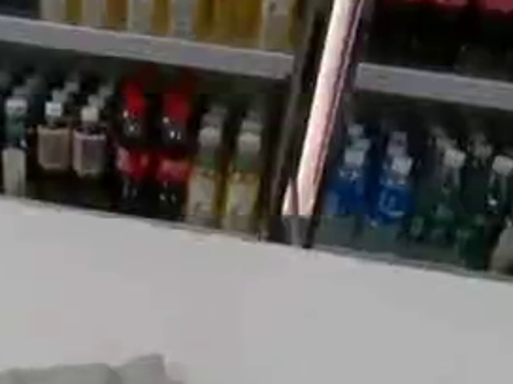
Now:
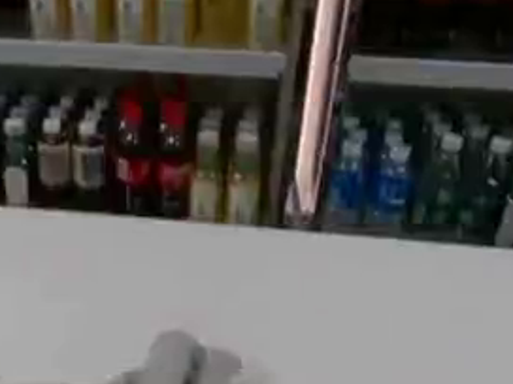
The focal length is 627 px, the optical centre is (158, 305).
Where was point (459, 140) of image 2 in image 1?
[462, 156]
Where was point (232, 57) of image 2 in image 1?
[240, 55]
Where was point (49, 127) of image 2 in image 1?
[52, 110]
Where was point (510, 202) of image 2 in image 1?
[508, 223]
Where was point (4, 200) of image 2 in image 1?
[1, 181]
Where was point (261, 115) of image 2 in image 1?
[265, 116]
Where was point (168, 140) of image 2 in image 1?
[170, 133]
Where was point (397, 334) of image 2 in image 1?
[359, 359]
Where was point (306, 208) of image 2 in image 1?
[304, 212]
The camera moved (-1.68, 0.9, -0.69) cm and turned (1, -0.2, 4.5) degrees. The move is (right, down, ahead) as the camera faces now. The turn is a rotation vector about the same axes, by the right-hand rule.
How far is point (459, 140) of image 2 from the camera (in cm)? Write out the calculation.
In image 1: (462, 156)
Lens distortion: small
With the camera's turn undone = (462, 156) rotated by (-1, 0.2, -4.5) degrees = (451, 144)
Disparity in x = 451 - 459 = -8 px, too small to triangulate
Estimated depth ~ 105.5 cm
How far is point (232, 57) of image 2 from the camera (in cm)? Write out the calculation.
In image 1: (240, 55)
Lens distortion: small
With the camera's turn undone = (240, 55) rotated by (-1, 0.2, -4.5) degrees = (222, 62)
Disparity in x = 222 - 232 = -10 px
Pixels from centre = 222 - 158 = 64 px
Depth = (focal length * move right - pixels from centre * move ahead) / disparity = (627 * (-1.68) - 64 * (-0.69)) / (-10) = (-1053.36 - (-44.16)) / (-10) = -1009.2 / (-10) = 100.9 cm
